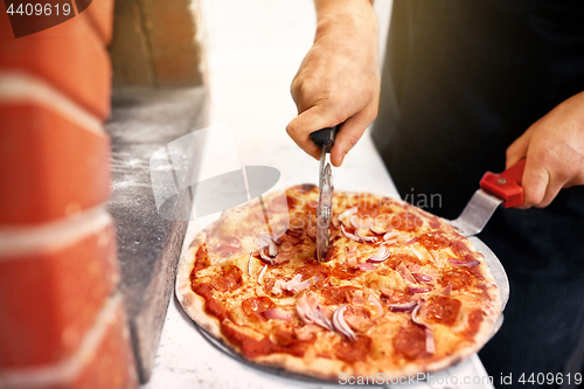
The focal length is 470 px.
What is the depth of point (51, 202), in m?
0.220
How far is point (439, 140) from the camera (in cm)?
64.3
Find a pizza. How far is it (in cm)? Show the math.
Position in the image: (345, 294)
Edges: (179, 271), (499, 301)
Size in pixels = √((499 − 179)² + (301 − 271)²) = 321 px
Actual size ≈ 30.5 cm
Distance = focal length × actual size / size in pixels = 470 × 30.5 / 321 = 44.7 cm
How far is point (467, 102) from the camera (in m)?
0.594
